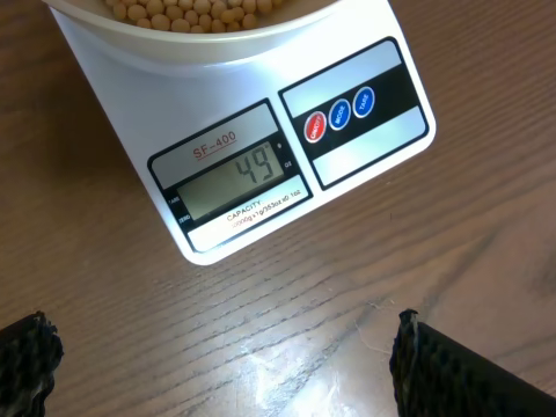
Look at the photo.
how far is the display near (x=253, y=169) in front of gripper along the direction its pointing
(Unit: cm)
11 centimetres.
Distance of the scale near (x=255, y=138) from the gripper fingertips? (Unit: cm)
12 centimetres, roughly.
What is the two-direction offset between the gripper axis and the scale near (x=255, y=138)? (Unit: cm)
Move the gripper 1 centimetre to the right and 2 centimetres up.
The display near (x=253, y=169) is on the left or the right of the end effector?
Right.
